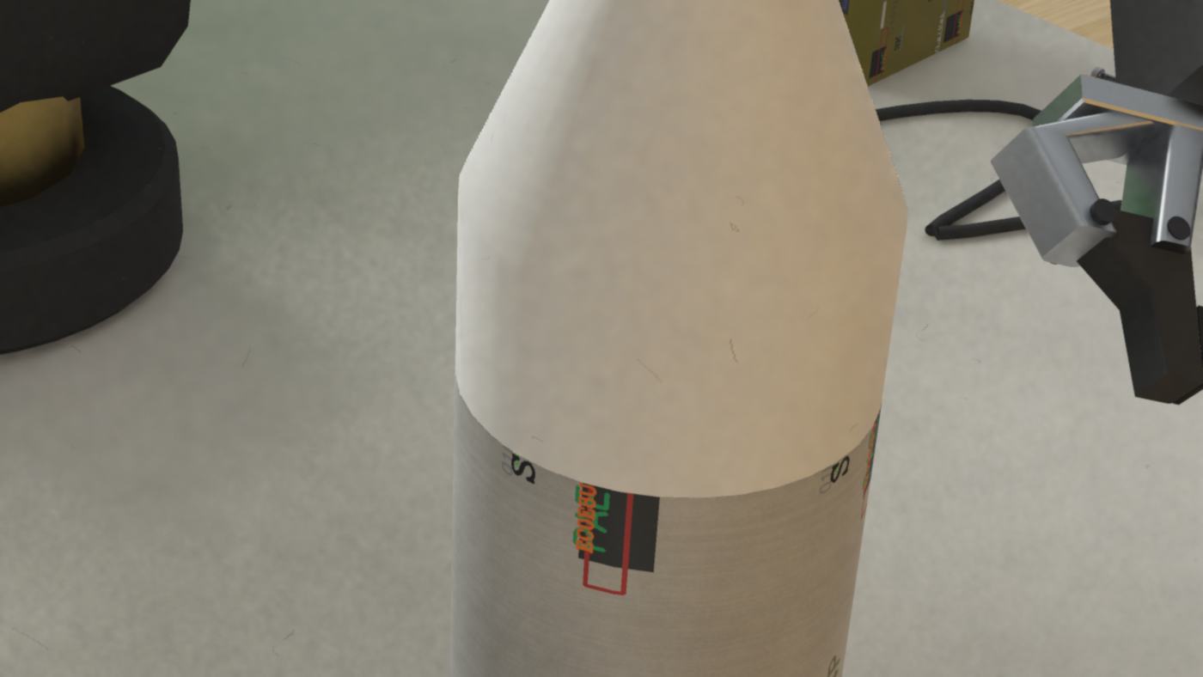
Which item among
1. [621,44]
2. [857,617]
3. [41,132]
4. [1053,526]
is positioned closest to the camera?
[621,44]

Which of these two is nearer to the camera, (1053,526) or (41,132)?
(1053,526)

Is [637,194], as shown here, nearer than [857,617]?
Yes

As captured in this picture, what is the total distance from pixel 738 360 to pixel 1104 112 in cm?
9.4

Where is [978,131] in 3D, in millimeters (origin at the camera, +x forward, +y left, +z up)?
(805, -142, 78)

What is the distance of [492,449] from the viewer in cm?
36.0

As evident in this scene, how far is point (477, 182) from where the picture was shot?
348mm

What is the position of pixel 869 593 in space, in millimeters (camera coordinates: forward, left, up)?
(567, -71, -68)

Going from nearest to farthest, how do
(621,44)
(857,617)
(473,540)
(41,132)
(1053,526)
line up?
(621,44) < (473,540) < (857,617) < (1053,526) < (41,132)

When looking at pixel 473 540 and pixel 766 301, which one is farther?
pixel 473 540

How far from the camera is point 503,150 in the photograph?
1.124 ft

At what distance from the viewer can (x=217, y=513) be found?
0.582 m

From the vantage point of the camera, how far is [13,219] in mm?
642

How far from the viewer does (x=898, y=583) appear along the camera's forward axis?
22.49 inches

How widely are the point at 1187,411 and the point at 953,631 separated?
0.138 meters

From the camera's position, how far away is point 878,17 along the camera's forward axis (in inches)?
32.16

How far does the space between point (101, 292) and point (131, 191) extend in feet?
0.111

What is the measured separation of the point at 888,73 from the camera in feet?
2.754

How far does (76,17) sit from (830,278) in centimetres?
35.8

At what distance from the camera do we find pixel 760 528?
0.354m

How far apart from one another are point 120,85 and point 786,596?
50.3cm

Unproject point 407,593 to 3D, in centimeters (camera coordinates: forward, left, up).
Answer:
(55.8, 5.1, -6.7)
